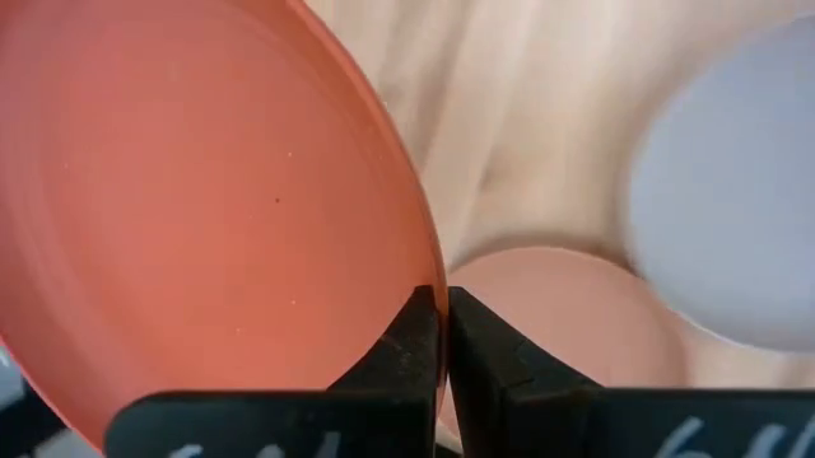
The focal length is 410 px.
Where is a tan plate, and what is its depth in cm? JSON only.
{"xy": [559, 332], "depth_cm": 30.9}
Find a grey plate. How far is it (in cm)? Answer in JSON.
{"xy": [732, 191], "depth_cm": 25.1}
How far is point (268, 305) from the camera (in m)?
0.147
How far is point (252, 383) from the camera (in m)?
0.158
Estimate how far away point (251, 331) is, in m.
0.154
